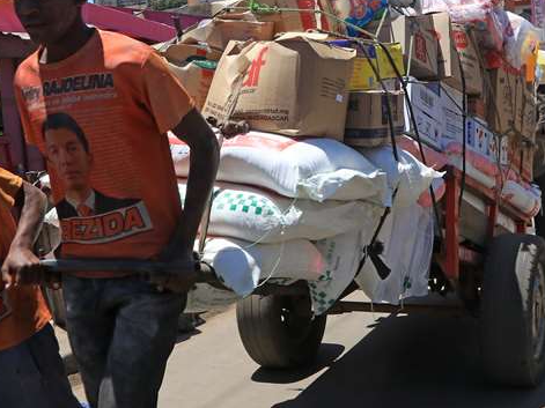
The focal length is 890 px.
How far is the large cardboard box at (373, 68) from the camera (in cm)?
396.9
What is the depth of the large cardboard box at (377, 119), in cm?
374.0
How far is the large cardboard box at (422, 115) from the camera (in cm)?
439.1
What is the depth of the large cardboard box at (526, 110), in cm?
613.9
